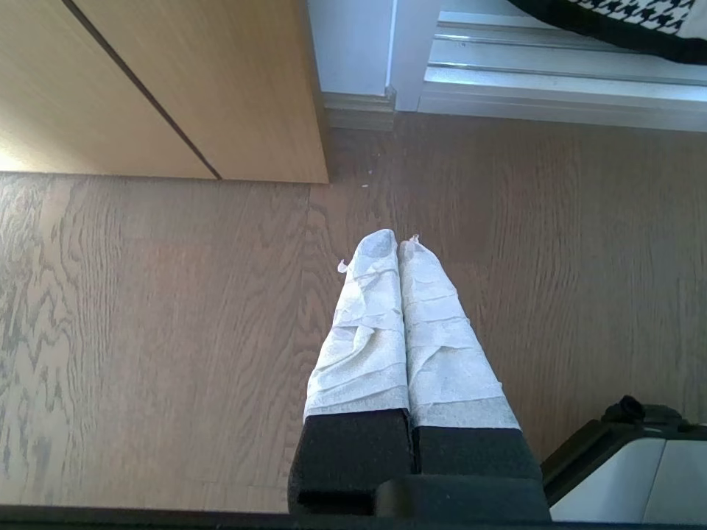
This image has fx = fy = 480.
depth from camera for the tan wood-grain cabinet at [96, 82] roughly 43.5 centimetres
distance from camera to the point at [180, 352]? roughly 66.6 centimetres
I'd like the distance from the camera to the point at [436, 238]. roughly 69.7 centimetres
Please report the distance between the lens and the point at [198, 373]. roughly 66.2 centimetres
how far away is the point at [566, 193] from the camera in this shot roughly 70.7 centimetres
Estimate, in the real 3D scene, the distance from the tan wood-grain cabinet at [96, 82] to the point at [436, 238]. roughly 45.9 centimetres
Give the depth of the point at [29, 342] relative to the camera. roughly 66.9 centimetres
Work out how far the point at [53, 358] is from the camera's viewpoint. roughly 66.6 centimetres
